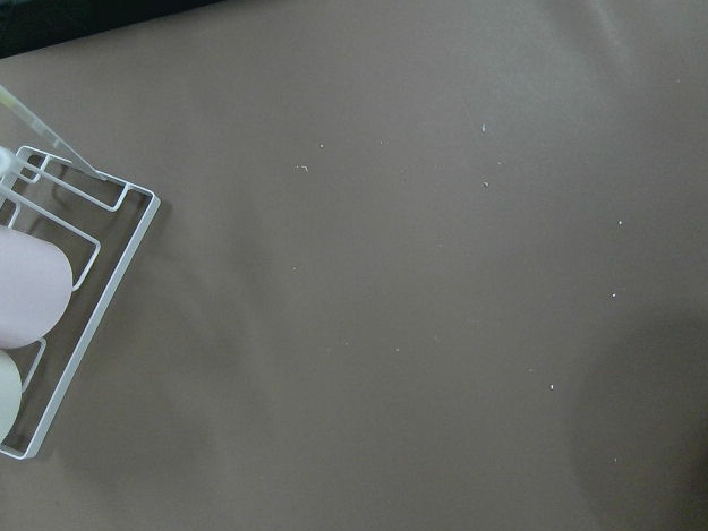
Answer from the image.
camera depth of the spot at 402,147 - 46.4 centimeters
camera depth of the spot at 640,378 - 41.8 centimeters
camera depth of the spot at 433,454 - 40.3 centimeters
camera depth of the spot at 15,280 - 31.2 centimeters
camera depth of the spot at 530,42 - 49.0 centimeters
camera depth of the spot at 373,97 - 47.6 centimeters
